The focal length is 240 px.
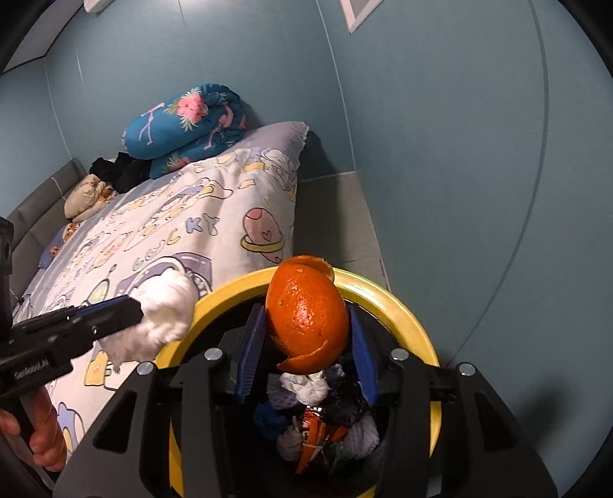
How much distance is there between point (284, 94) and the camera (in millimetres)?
1275

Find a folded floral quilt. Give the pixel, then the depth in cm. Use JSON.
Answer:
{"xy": [184, 118], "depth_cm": 90.9}

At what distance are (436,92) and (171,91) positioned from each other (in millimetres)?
1776

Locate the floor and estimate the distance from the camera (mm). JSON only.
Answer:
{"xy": [337, 222], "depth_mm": 1226}

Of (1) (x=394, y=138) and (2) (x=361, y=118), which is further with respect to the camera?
(2) (x=361, y=118)

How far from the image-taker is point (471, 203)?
0.198 meters

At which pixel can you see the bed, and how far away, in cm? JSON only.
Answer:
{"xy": [184, 229], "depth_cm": 44.1}

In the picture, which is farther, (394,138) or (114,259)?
(114,259)

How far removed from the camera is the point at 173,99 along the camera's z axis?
36.48 inches

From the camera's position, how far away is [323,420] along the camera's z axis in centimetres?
28.3

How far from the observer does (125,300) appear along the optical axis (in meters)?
0.116

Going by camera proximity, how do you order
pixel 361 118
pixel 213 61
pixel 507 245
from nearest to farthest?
pixel 507 245 < pixel 361 118 < pixel 213 61

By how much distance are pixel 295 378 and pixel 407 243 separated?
38.5 cm

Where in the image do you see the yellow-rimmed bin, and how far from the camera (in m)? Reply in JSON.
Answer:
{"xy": [387, 302], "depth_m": 0.197}

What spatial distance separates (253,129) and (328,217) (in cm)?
78.9

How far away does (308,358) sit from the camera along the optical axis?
0.097 m

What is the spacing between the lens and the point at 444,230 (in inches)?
11.17

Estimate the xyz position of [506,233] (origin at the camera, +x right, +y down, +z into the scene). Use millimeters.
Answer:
(167, -13, 143)

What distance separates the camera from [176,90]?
1201 millimetres

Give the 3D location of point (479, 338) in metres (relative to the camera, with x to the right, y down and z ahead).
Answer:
(0.193, 0.100, 0.195)

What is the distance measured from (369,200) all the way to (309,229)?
1.125 ft
